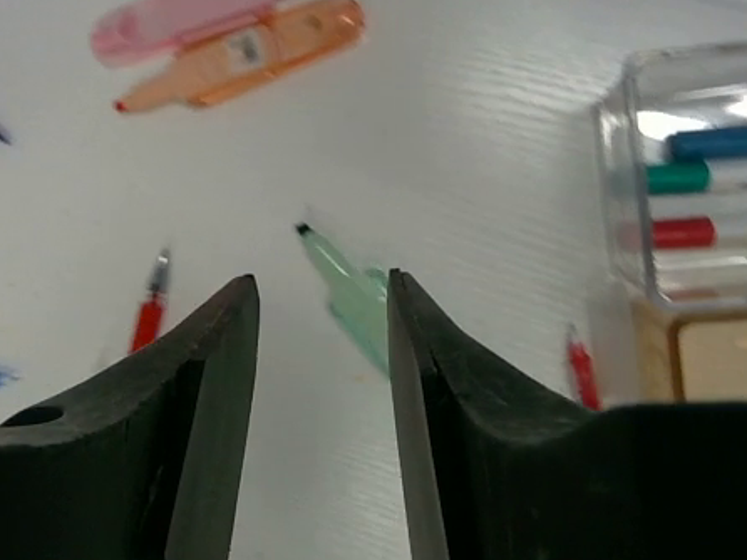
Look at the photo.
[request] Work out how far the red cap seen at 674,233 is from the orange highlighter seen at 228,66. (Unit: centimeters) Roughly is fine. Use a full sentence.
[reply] The direct distance between the red cap seen at 674,233 and the orange highlighter seen at 228,66 works out to 19 centimeters.
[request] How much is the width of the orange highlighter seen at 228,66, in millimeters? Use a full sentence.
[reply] The real-world width of the orange highlighter seen at 228,66 is close to 25 millimeters.
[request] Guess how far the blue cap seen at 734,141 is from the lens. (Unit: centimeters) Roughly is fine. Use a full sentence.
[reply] In camera coordinates, the blue cap seen at 734,141 has a depth of 25 centimeters.
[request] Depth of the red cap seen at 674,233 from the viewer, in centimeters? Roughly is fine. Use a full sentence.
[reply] Measured from the camera, the red cap seen at 674,233 is 25 centimeters away.
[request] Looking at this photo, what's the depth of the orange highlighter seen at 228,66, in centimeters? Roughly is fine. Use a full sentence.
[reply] The orange highlighter seen at 228,66 sits 28 centimeters from the camera.
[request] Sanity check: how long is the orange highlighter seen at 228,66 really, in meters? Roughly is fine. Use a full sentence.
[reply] In real life, the orange highlighter seen at 228,66 is about 0.12 meters long.
